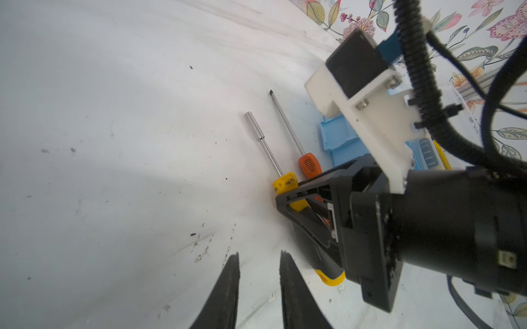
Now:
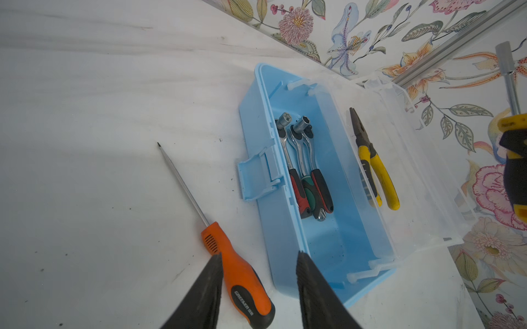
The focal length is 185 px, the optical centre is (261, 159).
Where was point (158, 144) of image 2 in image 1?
[271, 91]
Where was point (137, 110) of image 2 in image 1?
[256, 65]
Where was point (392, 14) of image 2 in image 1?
[449, 34]
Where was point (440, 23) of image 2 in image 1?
[495, 48]
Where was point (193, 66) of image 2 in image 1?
[287, 46]
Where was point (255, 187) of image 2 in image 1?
[336, 139]
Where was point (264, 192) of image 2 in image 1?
[347, 140]
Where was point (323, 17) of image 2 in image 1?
[384, 29]
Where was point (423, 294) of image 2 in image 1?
[461, 288]
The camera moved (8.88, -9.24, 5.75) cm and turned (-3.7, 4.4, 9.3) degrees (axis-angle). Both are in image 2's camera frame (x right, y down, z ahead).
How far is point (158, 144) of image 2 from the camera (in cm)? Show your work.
Match in image 1: (271, 91)
Lens distortion: small
With the camera's turn undone = (271, 91) rotated by (3.7, -4.4, -9.3) degrees = (245, 77)
Disparity in x = 245 - 158 = 87 px
Pixels from centre = 245 - 261 = -16 px
Depth = (focal length * move right - pixels from centre * move ahead) / disparity = (185 * 8.88 - (-16) * 5.75) / 87 = (1642.8 - (-92)) / 87 = 1734.8 / 87 = 19.9 cm
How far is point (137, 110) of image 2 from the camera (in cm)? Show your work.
Match in image 1: (256, 65)
Lens distortion: small, but non-square pixels can throw off triangulation
Depth: about 20.7 cm
